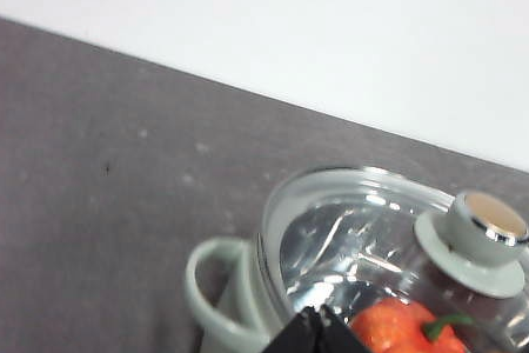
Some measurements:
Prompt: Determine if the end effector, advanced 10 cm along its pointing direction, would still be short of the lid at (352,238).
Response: yes

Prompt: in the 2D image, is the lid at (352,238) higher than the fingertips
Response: yes

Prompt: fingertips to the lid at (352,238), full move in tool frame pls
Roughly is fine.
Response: right: 3 cm, down: 8 cm, forward: 25 cm

